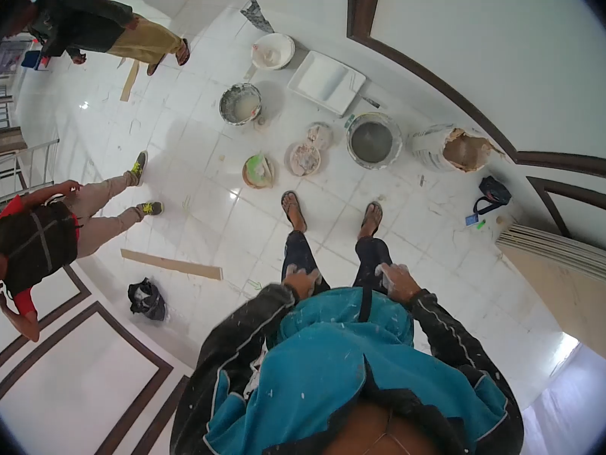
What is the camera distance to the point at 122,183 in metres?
1.21

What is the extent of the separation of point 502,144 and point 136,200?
231.5cm

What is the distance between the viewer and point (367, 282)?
520 millimetres

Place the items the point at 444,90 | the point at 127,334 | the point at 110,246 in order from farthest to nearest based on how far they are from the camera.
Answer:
the point at 110,246 > the point at 127,334 > the point at 444,90

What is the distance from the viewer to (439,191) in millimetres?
1219

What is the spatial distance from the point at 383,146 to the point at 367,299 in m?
0.96

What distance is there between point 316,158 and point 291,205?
30.1 centimetres

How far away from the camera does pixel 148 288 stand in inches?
61.33

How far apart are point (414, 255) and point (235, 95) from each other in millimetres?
1411

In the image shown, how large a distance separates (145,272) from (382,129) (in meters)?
2.06

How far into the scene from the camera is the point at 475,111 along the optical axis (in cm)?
67.6

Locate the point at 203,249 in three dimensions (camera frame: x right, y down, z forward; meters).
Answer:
(-0.689, 0.152, 1.524)

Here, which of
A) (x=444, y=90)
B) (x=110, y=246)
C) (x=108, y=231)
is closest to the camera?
(x=444, y=90)

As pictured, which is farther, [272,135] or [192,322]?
[192,322]

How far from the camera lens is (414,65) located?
0.69 m

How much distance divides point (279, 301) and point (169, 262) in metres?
1.47

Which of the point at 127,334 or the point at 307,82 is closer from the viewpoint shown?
the point at 307,82

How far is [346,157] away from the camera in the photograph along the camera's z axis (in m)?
1.25

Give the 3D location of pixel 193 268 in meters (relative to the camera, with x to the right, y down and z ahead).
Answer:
(-0.797, 0.299, 1.558)

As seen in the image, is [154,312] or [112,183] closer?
[112,183]

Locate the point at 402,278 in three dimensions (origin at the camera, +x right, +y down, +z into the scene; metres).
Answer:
(0.251, 0.129, 0.546)

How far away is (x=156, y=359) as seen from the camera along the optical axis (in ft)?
4.22

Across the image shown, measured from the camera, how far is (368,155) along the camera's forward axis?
1104mm
